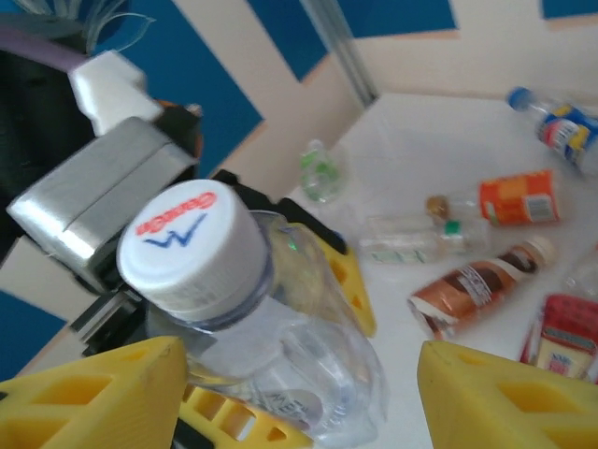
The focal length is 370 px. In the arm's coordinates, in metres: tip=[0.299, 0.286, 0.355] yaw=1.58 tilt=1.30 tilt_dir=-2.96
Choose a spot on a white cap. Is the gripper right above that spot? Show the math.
White cap: at (192, 247)
Spot straight below the gripper: (313, 364)
Error right in the image: about -0.005 m
Error up in the image: about 0.010 m
Image right, in the arm's axes = (cos(yaw), sin(yaw)) = (cos(1.58), sin(1.58)) = (-0.009, 1.000)
Image up, in the arm's axes = (-sin(yaw), cos(yaw)) = (-1.000, -0.009)
Move = error right * image right + error up * image up = -0.005 * (-0.009, 1.000) + 0.010 * (-1.000, -0.009) = (-0.010, -0.005) m
New position = tip + move = (0.299, 0.286) + (-0.010, -0.005) = (0.289, 0.281) m
Distance to move = sqrt((-0.010)^2 + (-0.005)^2) = 0.011 m
Lined up (within 0.02 m)? 0.011 < 0.02, so yes
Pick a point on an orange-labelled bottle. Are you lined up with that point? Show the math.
Orange-labelled bottle: at (519, 196)
Spot straight below the gripper: (313, 364)
Error right in the image: about 0.120 m
Error up in the image: about 0.276 m
Image right, in the arm's axes = (cos(yaw), sin(yaw)) = (cos(1.58), sin(1.58)) = (-0.009, 1.000)
Image up, in the arm's axes = (-sin(yaw), cos(yaw)) = (-1.000, -0.009)
Move = error right * image right + error up * image up = 0.120 * (-0.009, 1.000) + 0.276 * (-1.000, -0.009) = (-0.277, 0.118) m
New position = tip + move = (0.299, 0.286) + (-0.277, 0.118) = (0.022, 0.404) m
Distance to move = sqrt((-0.277)^2 + 0.118^2) = 0.301 m
Lined up (within 0.02 m)? 0.301 >= 0.02, so no
